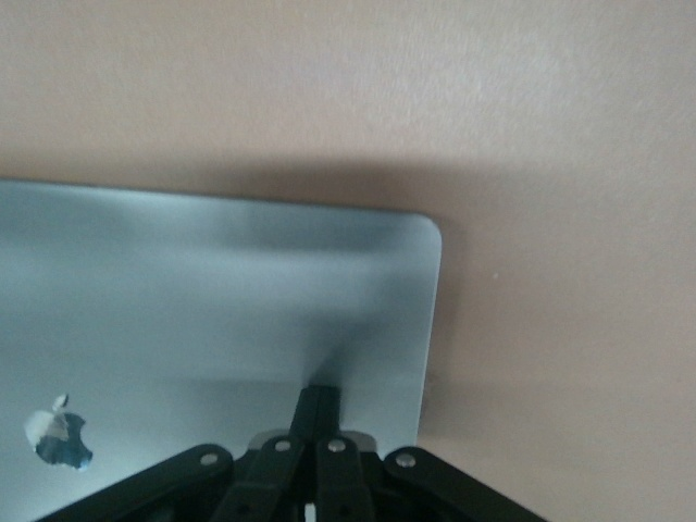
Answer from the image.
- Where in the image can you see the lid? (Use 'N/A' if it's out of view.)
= (218, 294)
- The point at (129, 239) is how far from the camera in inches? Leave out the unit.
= 6.0
